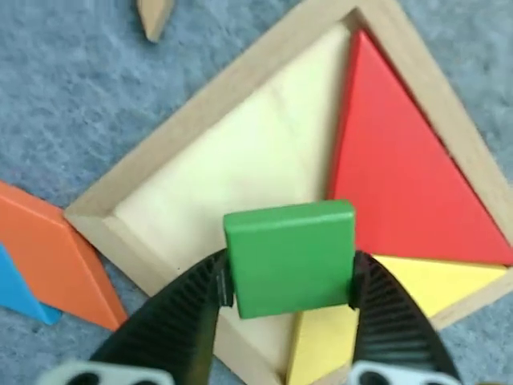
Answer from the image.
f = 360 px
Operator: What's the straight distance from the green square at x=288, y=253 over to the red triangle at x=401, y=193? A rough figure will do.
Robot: 4 cm
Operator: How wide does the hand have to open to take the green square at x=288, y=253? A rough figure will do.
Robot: 4 cm
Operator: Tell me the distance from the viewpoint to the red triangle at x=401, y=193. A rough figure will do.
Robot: 11 cm
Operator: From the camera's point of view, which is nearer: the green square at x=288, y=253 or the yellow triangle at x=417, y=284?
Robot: The green square
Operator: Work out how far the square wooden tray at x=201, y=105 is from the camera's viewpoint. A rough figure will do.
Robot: 11 cm
